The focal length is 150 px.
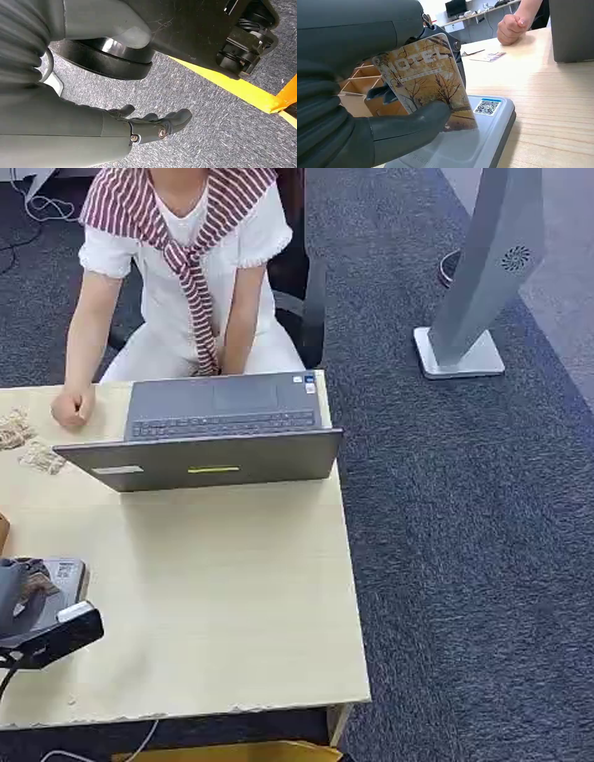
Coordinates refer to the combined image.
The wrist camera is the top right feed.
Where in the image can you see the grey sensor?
(472, 143)

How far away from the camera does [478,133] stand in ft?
0.48

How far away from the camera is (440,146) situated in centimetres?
14.7

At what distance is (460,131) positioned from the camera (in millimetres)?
154

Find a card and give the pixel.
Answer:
(429, 84)

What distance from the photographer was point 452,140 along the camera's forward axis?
148 mm

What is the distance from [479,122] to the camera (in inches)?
6.24

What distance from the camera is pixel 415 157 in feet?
0.48

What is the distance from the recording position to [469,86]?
311 mm

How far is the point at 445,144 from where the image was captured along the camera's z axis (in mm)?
146
